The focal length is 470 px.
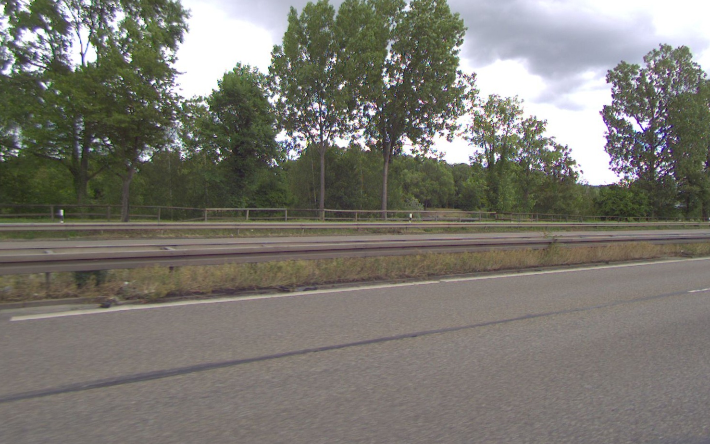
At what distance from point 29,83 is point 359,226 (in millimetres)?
23425

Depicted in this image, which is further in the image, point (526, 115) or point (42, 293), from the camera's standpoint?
point (526, 115)

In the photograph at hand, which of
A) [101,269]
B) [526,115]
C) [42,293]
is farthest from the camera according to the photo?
[526,115]

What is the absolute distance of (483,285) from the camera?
386 inches

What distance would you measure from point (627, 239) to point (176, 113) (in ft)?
63.7

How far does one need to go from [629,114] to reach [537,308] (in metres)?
74.0

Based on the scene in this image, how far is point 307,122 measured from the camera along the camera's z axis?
35547mm

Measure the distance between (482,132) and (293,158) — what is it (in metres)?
19.6

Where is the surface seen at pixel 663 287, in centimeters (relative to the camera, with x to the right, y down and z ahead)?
(605, 123, 970)

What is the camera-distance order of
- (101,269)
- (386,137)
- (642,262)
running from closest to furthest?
(101,269)
(642,262)
(386,137)

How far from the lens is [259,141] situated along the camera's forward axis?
29.6 meters

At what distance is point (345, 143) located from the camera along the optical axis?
45754 millimetres

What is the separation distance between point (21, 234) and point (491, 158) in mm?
41613

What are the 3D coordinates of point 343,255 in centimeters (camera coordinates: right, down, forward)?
(-27, 73, 1085)

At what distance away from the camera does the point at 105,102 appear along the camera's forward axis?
20465 millimetres

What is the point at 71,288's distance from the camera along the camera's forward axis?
745cm

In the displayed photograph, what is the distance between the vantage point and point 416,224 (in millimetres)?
34171

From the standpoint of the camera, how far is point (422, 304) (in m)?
7.65

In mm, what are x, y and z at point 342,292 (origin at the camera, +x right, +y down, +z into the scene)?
(-226, 1211, 8500)

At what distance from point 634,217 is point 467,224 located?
30.2 m

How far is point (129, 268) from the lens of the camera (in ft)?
27.9

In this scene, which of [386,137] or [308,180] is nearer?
[386,137]

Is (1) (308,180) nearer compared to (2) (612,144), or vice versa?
(1) (308,180)
